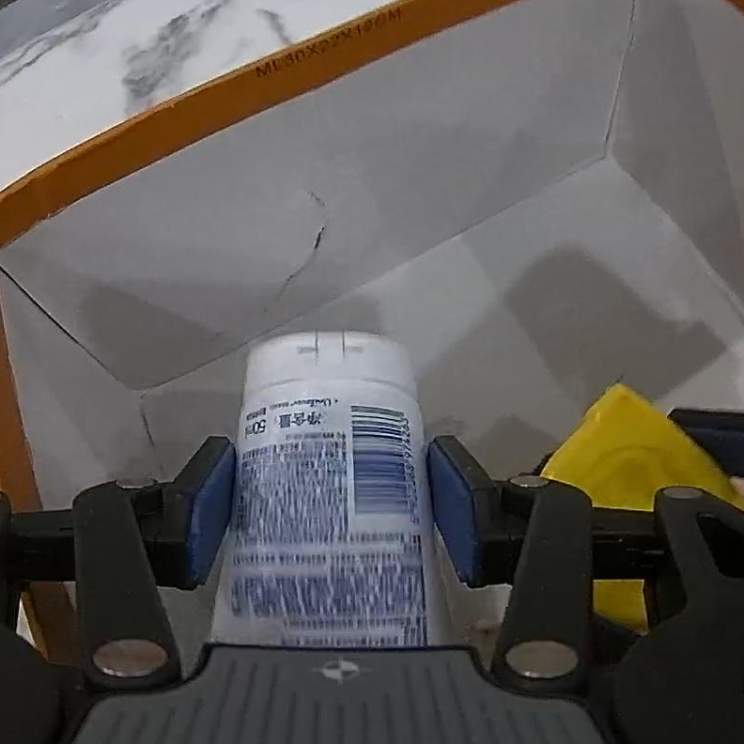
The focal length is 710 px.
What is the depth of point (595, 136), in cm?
23.6
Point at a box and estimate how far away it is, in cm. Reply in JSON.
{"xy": [335, 60], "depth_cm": 16.5}
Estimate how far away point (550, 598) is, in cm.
7.0
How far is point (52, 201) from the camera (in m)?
0.156
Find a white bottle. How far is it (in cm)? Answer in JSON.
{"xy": [325, 488], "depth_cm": 11.7}
